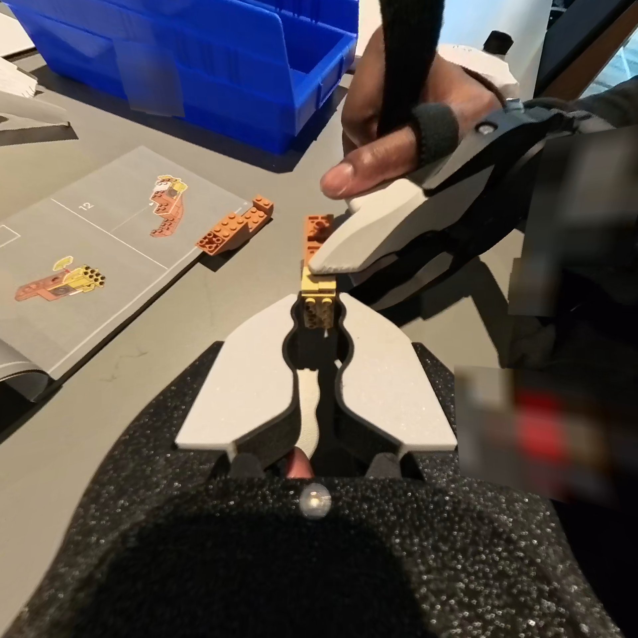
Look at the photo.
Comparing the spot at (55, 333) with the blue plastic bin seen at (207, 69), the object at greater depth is the blue plastic bin seen at (207, 69).
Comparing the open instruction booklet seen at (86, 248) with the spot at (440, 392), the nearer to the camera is the spot at (440, 392).
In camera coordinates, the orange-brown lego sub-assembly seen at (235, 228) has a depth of 7.9 inches.
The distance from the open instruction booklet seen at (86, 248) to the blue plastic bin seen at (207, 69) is 7.1 inches.
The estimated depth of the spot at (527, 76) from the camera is 22.8 inches.
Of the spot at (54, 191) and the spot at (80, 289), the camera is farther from the spot at (54, 191).
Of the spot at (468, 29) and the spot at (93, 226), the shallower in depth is the spot at (93, 226).
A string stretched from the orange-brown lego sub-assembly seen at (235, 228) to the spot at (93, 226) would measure 4.2 inches.
